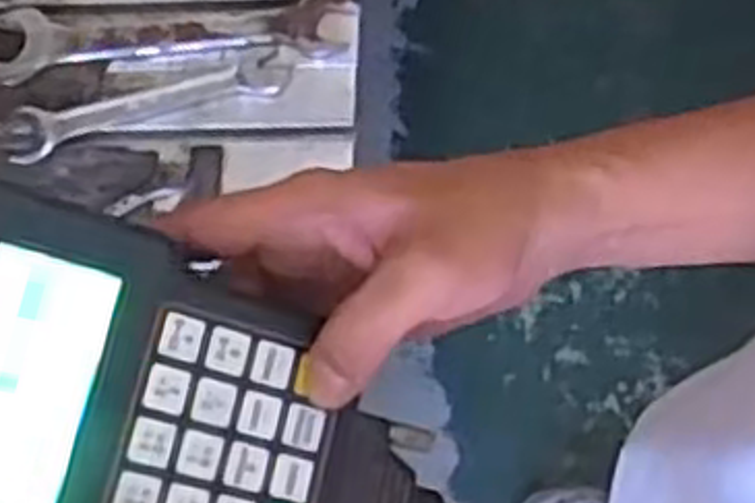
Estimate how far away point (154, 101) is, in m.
0.886
